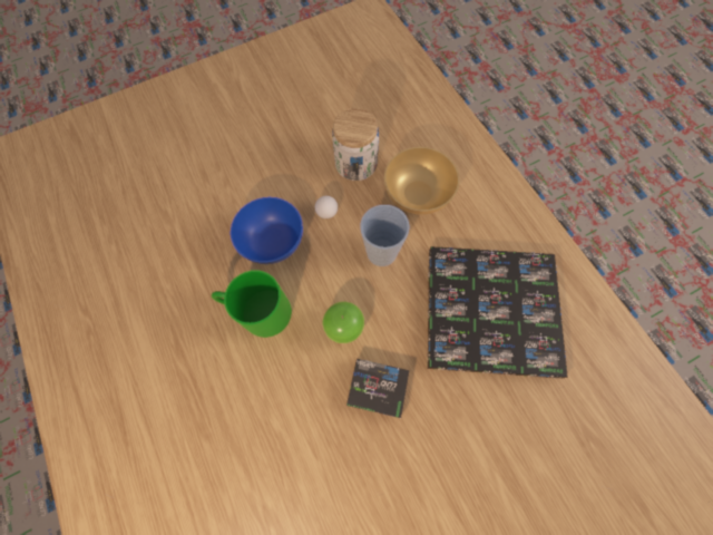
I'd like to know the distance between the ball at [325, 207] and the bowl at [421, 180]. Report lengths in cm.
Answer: 20.6
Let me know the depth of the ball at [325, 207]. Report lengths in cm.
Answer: 74.7
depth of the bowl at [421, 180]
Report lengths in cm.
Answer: 80.5
